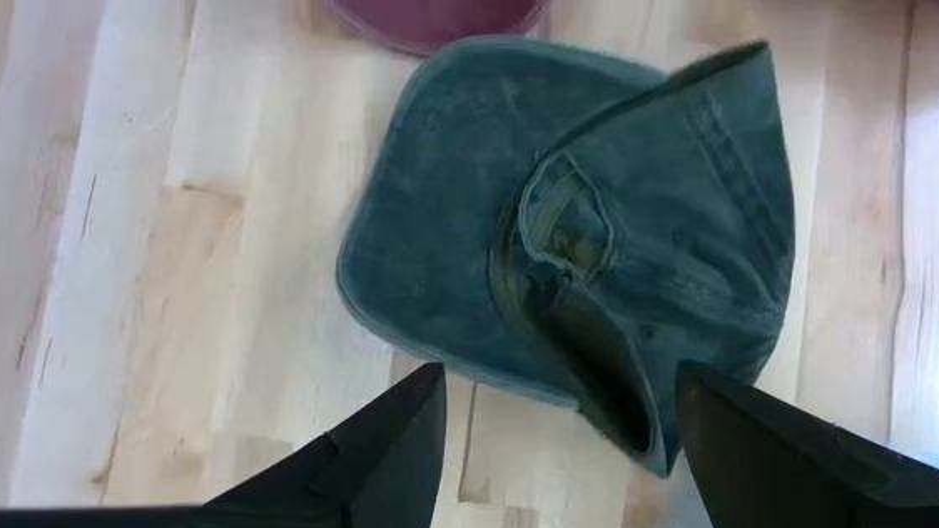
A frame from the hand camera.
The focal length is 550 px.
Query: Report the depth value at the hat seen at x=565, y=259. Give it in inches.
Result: 11.3
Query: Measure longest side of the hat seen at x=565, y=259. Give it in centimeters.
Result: 22.6
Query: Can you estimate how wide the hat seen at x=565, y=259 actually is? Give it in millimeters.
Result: 160
